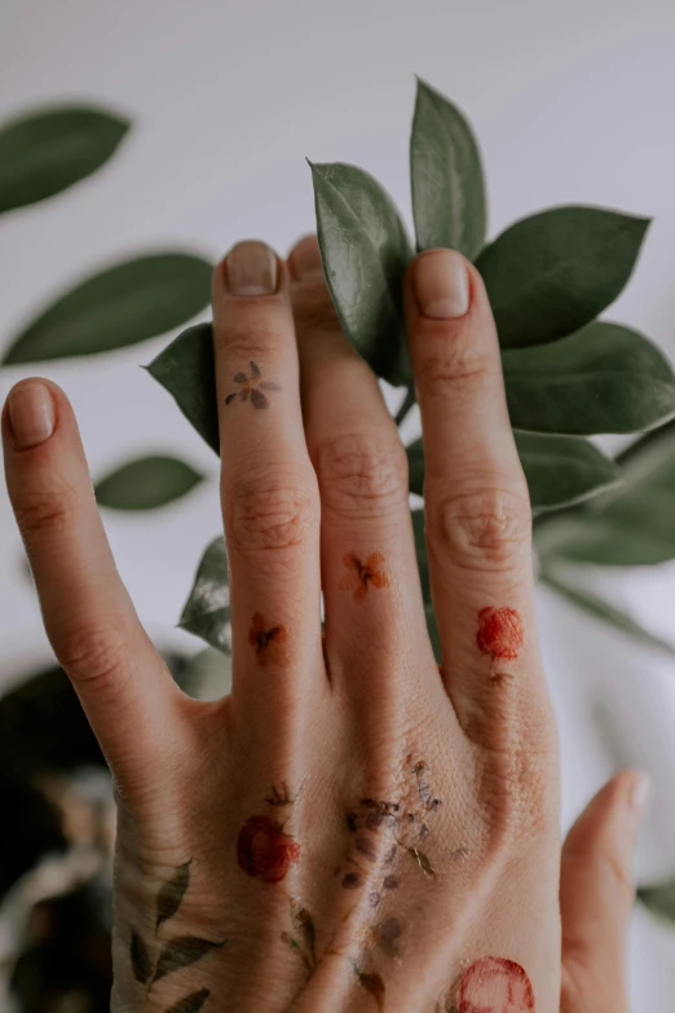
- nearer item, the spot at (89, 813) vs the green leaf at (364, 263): The green leaf at (364, 263)
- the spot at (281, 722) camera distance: 9.5 in
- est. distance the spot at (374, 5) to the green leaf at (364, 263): 4.1 in
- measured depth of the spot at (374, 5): 12.3 in
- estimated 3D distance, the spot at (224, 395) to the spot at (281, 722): 2.4 in
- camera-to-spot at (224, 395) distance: 9.8 in
